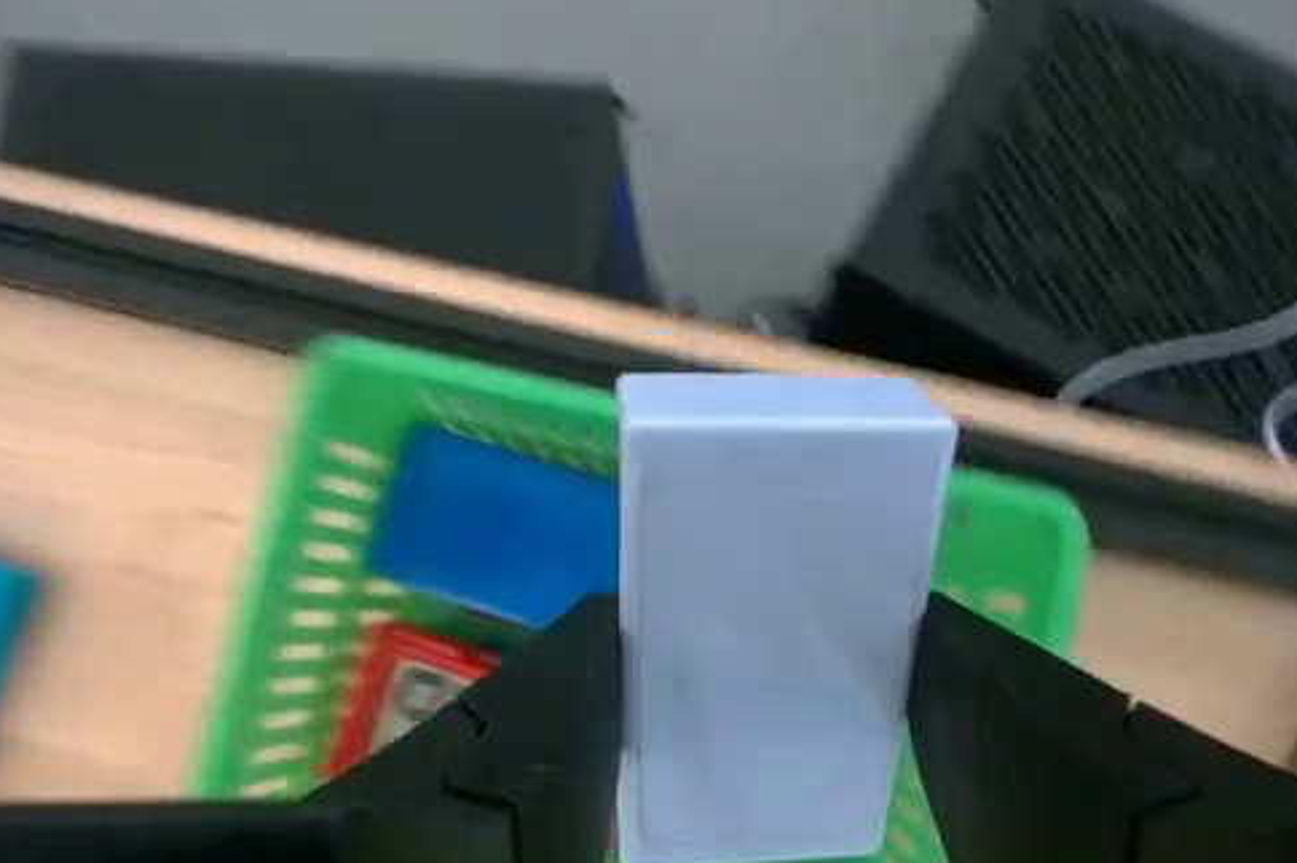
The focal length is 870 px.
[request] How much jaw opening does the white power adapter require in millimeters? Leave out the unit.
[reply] 34
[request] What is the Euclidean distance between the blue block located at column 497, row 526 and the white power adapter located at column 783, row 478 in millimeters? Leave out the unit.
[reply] 107
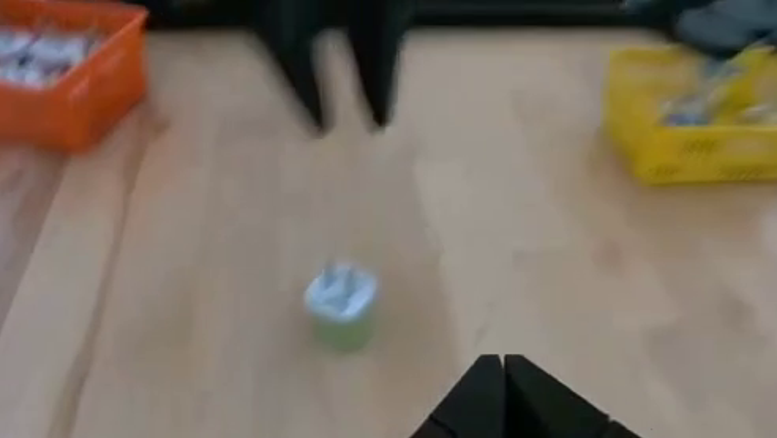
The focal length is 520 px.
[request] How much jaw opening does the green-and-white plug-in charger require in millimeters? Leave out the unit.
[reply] 33
